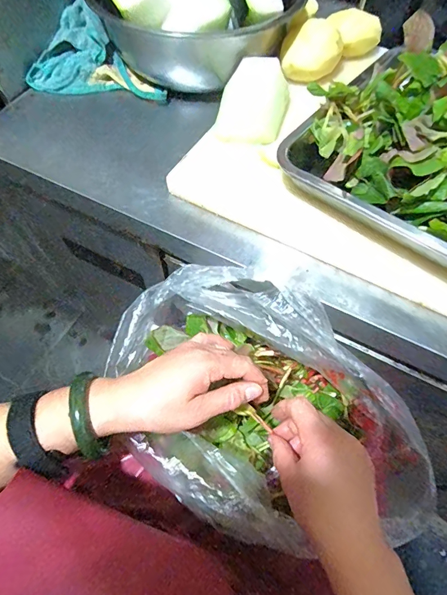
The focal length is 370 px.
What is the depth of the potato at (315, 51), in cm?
49.6
